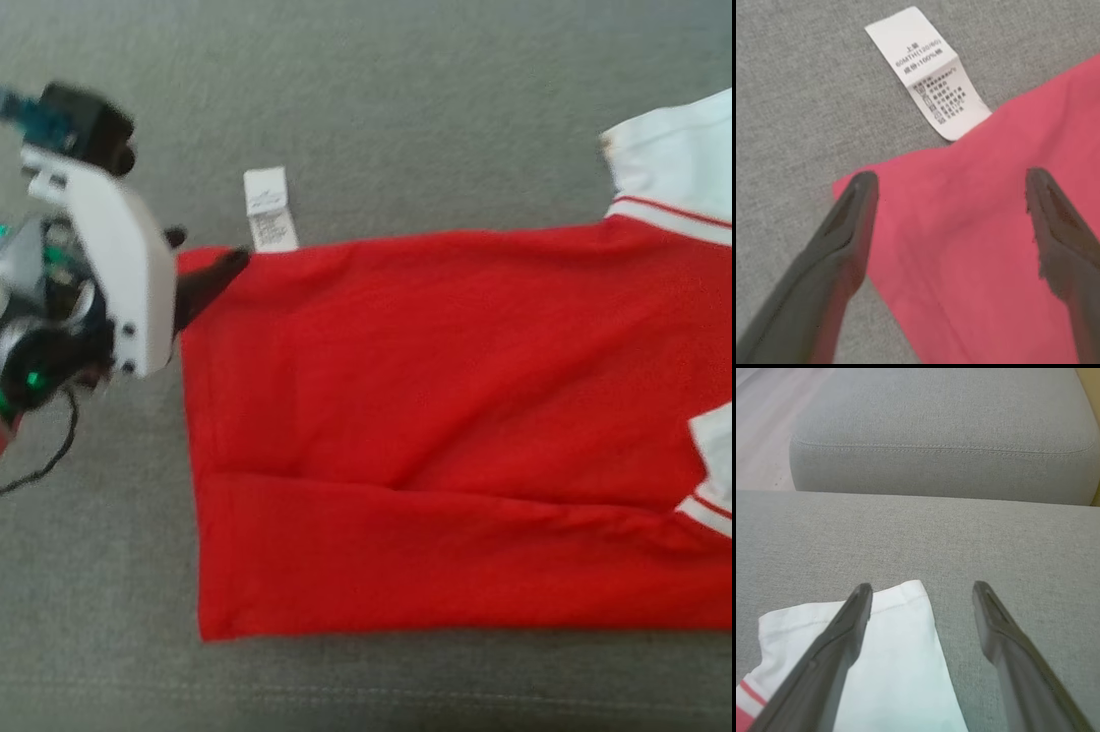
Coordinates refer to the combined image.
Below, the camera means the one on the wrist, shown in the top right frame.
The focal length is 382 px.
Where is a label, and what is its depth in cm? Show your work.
Position in the image: (928, 73)
Edge pixels: (892, 15), (970, 129)
Size in pixels = √((970 − 892)² + (129 − 15)²) = 138 px
True size ≈ 6.0 cm
Depth = focal length × true size ÷ size in pixels = 382 × 6.0 ÷ 138 = 16.6 cm
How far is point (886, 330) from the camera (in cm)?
14.4
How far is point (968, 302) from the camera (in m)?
0.148
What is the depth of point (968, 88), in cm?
16.5
